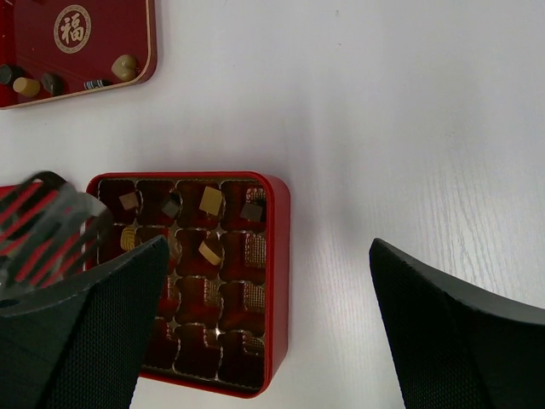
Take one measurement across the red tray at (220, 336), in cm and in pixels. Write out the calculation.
Actual size ≈ 18.2 cm
Edges: (189, 173), (189, 386)
Size in the image = 386 − 173 = 213 px
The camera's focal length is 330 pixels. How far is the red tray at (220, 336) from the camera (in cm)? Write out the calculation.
Distance from the camera = focal length × actual size ÷ size in the image = 330 × 18.2 ÷ 213 = 28.2 cm
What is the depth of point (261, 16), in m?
0.318
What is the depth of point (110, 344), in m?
0.097
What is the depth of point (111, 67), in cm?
35.3
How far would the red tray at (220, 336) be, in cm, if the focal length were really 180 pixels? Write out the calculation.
Distance from the camera = focal length × actual size ÷ size in the image = 180 × 18.2 ÷ 213 = 15.4 cm
